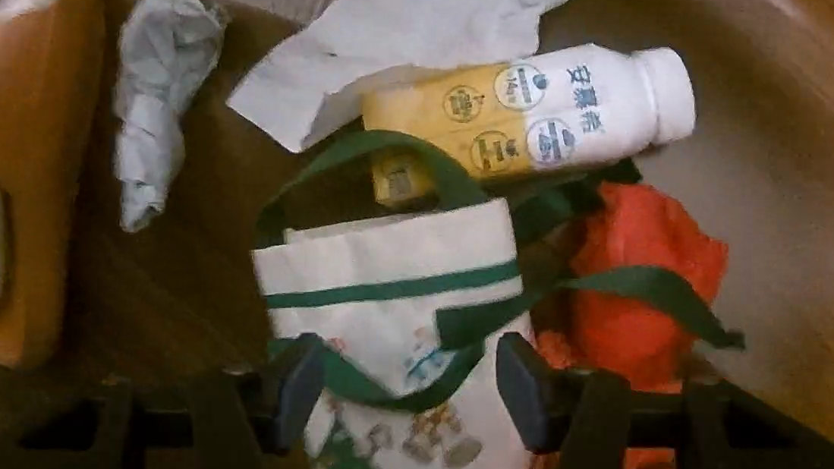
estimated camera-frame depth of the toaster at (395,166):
toaster not visible
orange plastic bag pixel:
(630,342)
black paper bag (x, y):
not in view
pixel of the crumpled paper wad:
(160,77)
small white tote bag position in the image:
(395,275)
